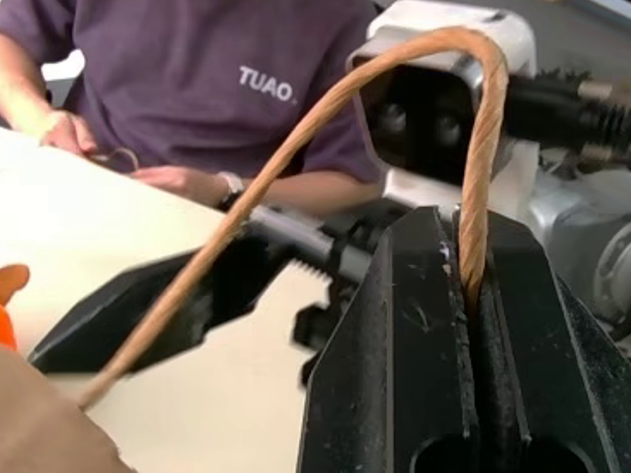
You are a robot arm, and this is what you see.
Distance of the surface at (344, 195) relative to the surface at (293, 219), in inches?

29.3 inches.

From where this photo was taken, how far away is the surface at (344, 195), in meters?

0.968 meters.

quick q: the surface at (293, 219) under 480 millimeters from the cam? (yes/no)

Yes.

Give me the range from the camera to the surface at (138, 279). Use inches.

6.7 inches.

